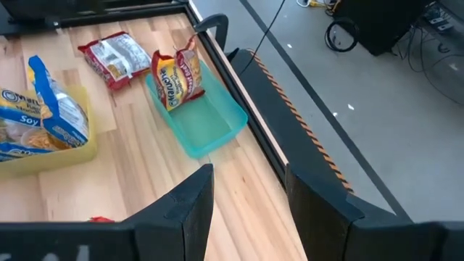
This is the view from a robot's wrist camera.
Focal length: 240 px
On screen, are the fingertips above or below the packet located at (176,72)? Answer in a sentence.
In the image, the fingertips are below the packet located at (176,72).

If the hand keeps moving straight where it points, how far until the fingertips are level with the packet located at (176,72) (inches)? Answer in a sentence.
The approach-axis offset between the TCP and the packet located at (176,72) is 13.6 in.

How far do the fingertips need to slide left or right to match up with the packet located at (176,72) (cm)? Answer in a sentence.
Taken left-right from the claw, the packet located at (176,72) is located 11.1 cm left.

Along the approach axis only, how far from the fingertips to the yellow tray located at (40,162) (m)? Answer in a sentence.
Depth-wise, along the approach, the yellow tray located at (40,162) lies in front of the fingers by 0.224 m.

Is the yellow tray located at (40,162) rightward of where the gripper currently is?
no

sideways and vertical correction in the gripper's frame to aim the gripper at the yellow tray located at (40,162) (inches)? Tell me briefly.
You'd move 12.0 in left and 4.5 in down.

